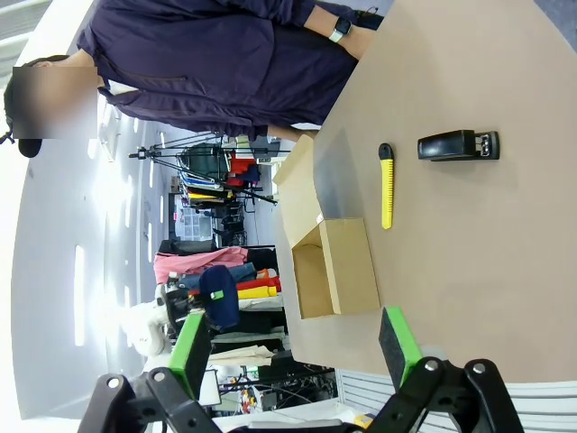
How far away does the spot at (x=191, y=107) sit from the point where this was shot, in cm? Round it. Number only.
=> 75
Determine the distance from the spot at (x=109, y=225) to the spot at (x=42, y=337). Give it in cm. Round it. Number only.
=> 261
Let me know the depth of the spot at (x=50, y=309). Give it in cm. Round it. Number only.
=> 230
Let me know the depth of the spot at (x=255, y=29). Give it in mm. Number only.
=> 616
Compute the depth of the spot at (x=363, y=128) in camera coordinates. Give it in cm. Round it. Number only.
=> 61
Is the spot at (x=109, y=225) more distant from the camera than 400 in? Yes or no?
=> No.
